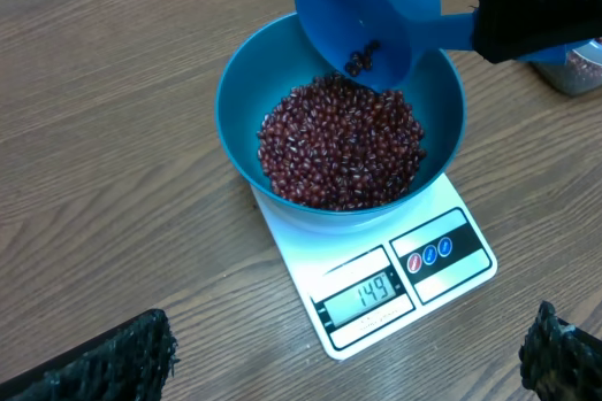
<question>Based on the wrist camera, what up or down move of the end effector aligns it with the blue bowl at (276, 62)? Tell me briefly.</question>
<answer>4.0 cm up.</answer>
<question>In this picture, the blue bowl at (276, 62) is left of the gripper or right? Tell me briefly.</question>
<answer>Going by the photo, left.</answer>
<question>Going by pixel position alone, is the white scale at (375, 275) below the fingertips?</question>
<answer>No.</answer>
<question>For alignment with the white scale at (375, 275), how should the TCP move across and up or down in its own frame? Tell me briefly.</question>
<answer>You'd move 1.5 cm to the right and 10.7 cm down.</answer>
